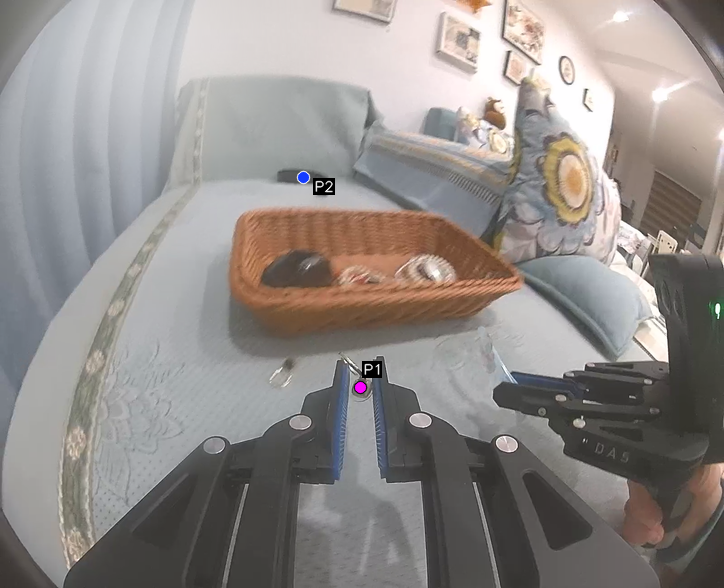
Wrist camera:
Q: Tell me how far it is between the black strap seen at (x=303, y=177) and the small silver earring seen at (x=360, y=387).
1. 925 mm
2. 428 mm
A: 1. 925 mm
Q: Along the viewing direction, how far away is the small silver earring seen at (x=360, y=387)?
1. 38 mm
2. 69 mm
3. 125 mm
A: 3. 125 mm
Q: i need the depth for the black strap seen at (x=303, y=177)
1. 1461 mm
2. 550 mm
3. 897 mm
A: 3. 897 mm
